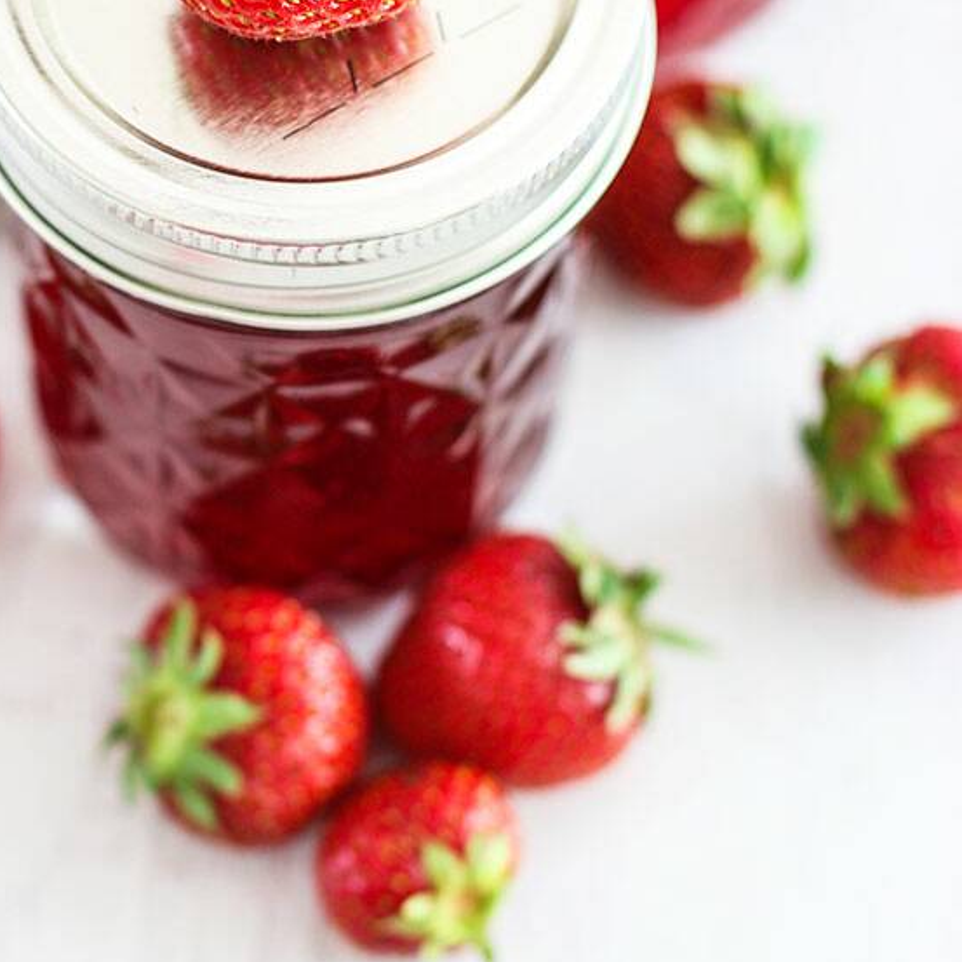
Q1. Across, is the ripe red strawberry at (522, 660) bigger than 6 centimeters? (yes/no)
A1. no

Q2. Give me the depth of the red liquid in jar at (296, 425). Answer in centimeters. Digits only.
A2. 47.9

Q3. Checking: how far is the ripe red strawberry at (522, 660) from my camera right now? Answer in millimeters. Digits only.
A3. 491

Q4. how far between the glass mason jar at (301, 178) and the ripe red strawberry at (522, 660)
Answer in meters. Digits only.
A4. 0.079

